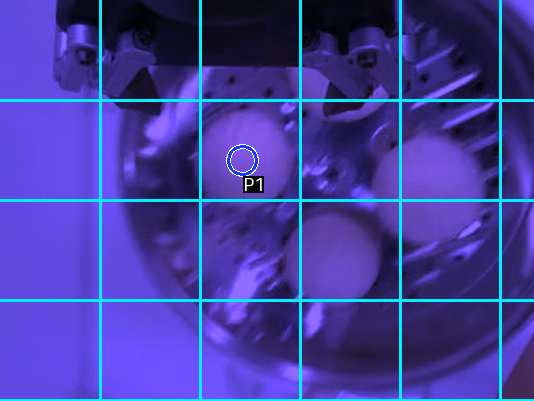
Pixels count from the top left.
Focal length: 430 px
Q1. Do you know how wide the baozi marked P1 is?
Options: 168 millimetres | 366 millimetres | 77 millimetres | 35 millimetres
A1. 77 millimetres

